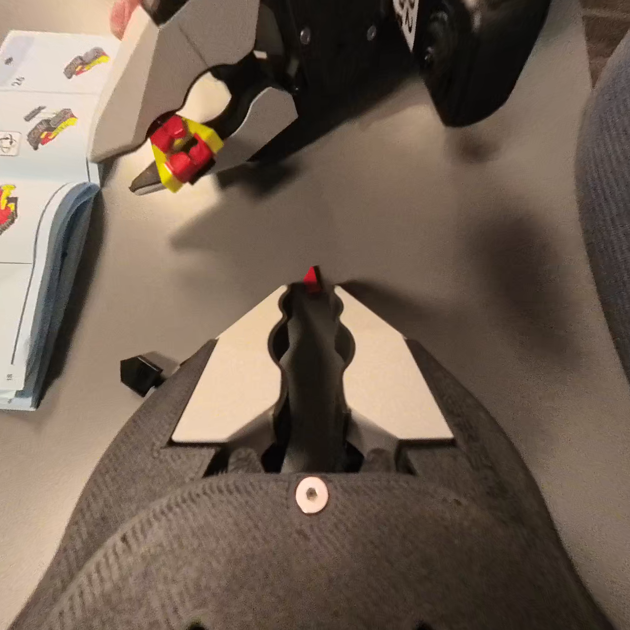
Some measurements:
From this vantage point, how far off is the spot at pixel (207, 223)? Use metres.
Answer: 0.165 m
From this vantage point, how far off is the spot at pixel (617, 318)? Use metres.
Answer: 0.147 m
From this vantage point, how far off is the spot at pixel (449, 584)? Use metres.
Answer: 0.040 m
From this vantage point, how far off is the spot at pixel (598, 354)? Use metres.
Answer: 0.148 m
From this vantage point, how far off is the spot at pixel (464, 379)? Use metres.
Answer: 0.144 m
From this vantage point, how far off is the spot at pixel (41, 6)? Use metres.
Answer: 0.209 m
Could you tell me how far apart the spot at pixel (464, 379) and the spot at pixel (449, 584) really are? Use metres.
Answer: 0.121 m
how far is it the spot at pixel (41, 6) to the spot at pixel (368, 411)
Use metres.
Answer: 0.380 m
